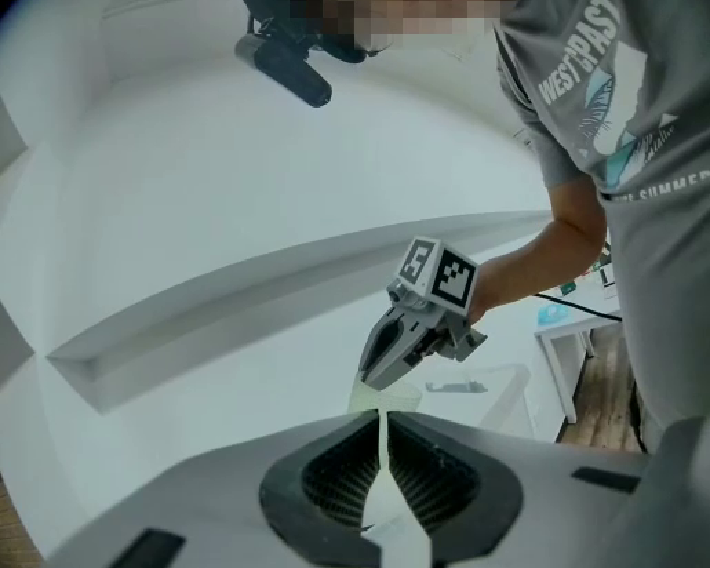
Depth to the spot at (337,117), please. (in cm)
81.1 cm
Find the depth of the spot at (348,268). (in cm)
70.7 cm
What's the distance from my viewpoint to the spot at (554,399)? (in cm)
82.5 cm
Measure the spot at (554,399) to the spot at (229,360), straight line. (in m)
1.690 m
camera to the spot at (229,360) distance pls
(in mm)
500 mm
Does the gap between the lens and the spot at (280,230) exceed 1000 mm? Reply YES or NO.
NO
